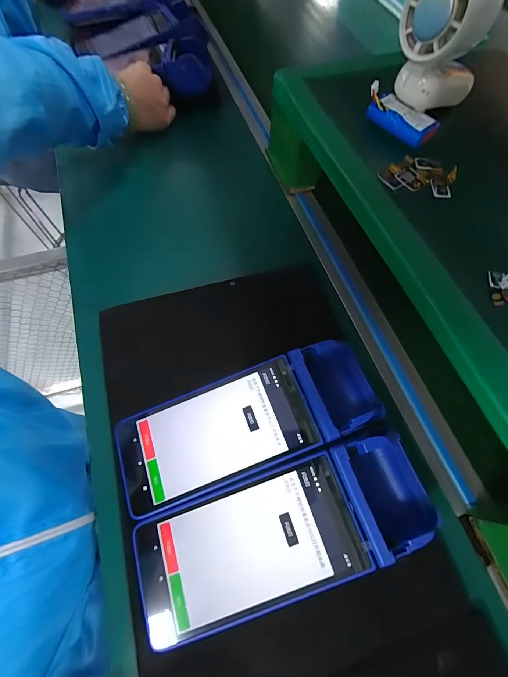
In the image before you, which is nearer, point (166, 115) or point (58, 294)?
point (166, 115)

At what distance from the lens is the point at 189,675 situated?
0.684 feet

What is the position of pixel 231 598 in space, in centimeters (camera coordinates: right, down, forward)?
(-1.6, 18.0, 20.0)

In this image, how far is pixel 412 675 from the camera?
0.667 ft

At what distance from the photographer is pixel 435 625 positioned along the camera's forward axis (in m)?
0.217

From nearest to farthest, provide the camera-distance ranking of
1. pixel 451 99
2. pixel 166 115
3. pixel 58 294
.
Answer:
pixel 451 99
pixel 166 115
pixel 58 294

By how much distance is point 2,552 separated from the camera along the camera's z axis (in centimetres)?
18.6

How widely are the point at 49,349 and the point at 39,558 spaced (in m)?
0.584

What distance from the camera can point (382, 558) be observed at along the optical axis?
0.194 metres

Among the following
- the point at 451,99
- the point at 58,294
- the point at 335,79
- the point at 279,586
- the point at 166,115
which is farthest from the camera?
the point at 58,294

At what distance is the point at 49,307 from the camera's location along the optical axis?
553mm

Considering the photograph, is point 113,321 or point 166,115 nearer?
point 113,321

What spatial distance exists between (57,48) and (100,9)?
0.304 meters

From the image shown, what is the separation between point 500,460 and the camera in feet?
0.974

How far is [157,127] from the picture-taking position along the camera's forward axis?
1.449 ft

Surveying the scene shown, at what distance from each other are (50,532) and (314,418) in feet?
0.696

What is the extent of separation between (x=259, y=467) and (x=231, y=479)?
2.4cm

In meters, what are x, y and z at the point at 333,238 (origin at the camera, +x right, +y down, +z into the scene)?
(0.116, -0.147, 0.424)

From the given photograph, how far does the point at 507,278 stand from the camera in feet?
0.751

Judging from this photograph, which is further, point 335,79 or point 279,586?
point 335,79

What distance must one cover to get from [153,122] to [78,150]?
0.119 metres

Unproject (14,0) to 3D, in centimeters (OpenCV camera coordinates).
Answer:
(-44.2, -62.4, 53.4)

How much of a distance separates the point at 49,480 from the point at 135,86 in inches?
18.85
